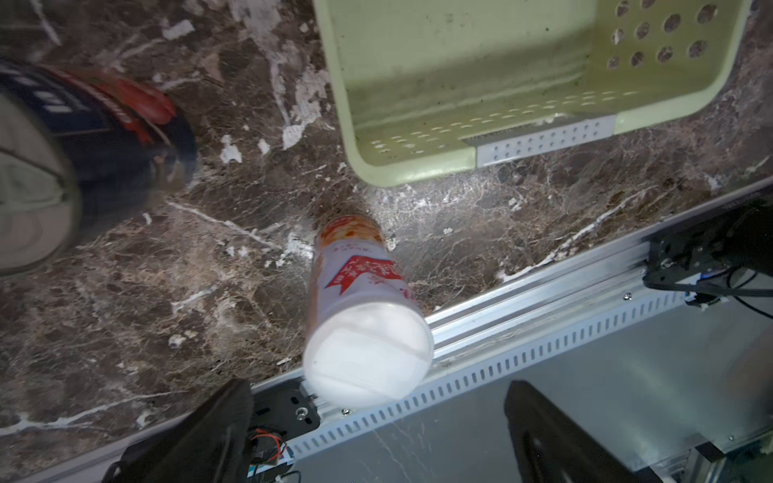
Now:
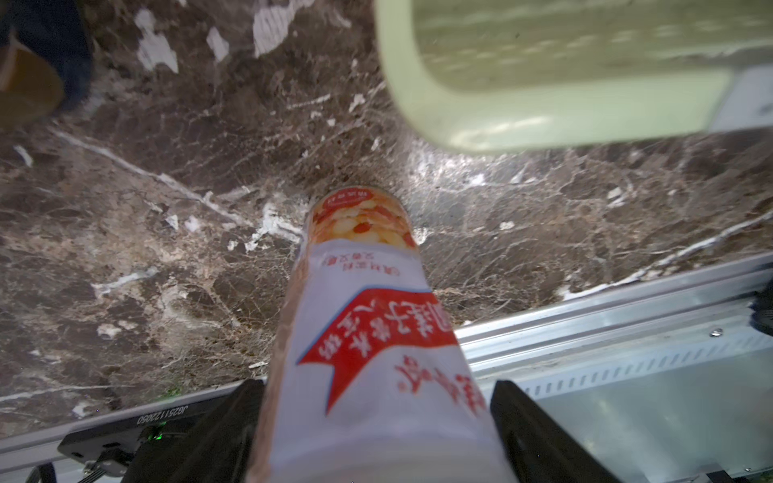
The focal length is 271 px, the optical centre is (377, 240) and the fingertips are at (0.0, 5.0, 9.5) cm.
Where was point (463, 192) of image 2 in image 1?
[414, 212]
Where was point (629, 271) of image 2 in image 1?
[543, 254]
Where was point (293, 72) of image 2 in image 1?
[305, 155]
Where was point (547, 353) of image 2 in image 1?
[505, 329]
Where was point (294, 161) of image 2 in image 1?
[306, 204]
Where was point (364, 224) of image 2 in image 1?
[351, 232]
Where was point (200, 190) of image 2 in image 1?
[249, 228]
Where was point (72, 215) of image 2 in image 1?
[168, 253]
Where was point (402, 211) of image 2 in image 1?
[375, 227]
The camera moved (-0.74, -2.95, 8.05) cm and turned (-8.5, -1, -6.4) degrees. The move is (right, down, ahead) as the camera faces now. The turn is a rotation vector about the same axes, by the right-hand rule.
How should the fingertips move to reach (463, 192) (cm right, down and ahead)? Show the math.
Same point in image 1: (414, 212)
Lens distortion: small
Corrected for the turn = (414, 212) rotated by (8.5, 1, 6.4) degrees = (425, 175)
Shift in x = 425 − 463 = -38 px
Pixels from centre = 425 − 377 = 48 px
Depth = (focal length × move right − pixels from centre × move ahead) ÷ shift = (271 × (-0.74) − 48 × 8.05) ÷ (-38) = (-200.54 − 386.4) ÷ (-38) = -586.94 ÷ (-38) = 15.4 cm
Right of the camera = (x − centre x) × depth ÷ focal length = (463 − 377) × 15.4 ÷ 271 = 4.9 cm
Down from the camera = (y − centre y) × depth ÷ focal length = (192 − 240) × 15.4 ÷ 271 = -2.7 cm
Offset = (right, down, depth) − fingertips = (4.9, -2.7, 15.4) − (0.0, 5.0, 9.5) = (4.9, -7.7, 5.9) cm
Between the fingers? no
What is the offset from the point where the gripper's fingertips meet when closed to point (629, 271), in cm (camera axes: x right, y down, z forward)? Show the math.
Same point in image 1: (543, 254)
Lens distortion: small
Corrected for the turn = (543, 254) rotated by (8.5, 1, 6.4) degrees = (549, 233)
Shift in x = 549 − 629 = -80 px
Pixels from centre = 549 − 377 = 172 px
Depth = (focal length × move right − pixels from centre × move ahead) ÷ shift = (271 × (-0.74) − 172 × 8.05) ÷ (-80) = (-200.54 − 1384.6) ÷ (-80) = -1585.14 ÷ (-80) = 19.8 cm
Right of the camera ≈ 18.5 cm
Down from the camera ≈ 2.1 cm
Offset = (right, down, depth) − fingertips = (18.5, 2.1, 19.8) − (0.0, 5.0, 9.5) = (18.5, -2.9, 10.3) cm
Between the fingers? no
